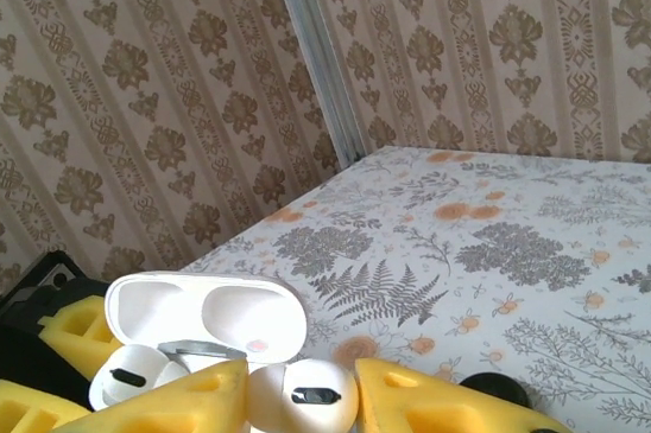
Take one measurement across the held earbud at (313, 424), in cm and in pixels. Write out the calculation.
True span ≈ 1.9 cm
Opposite edges: (251, 424), (353, 424)
Span in the image = 353 − 251 = 102 px
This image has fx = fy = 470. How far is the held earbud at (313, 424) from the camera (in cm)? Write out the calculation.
Distance = focal length × true span ÷ span in the image = 470 × 1.9 ÷ 102 = 8.8 cm
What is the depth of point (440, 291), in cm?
43.4
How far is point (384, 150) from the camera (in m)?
0.833
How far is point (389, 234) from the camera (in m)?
0.560
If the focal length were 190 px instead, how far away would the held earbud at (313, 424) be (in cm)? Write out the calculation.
Distance = focal length × true span ÷ span in the image = 190 × 1.9 ÷ 102 = 3.5 cm
